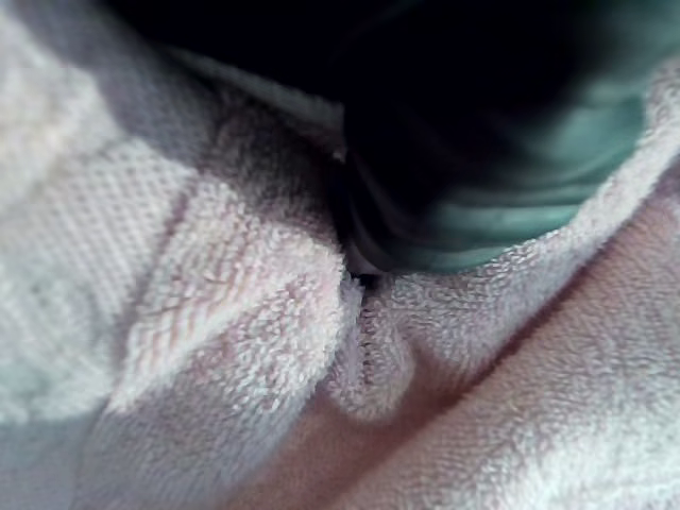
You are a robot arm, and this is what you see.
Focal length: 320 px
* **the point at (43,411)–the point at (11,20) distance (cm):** 10
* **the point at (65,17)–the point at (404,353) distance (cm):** 12
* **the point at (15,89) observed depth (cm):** 8
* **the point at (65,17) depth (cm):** 8
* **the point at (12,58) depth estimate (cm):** 7
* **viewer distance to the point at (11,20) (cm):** 7
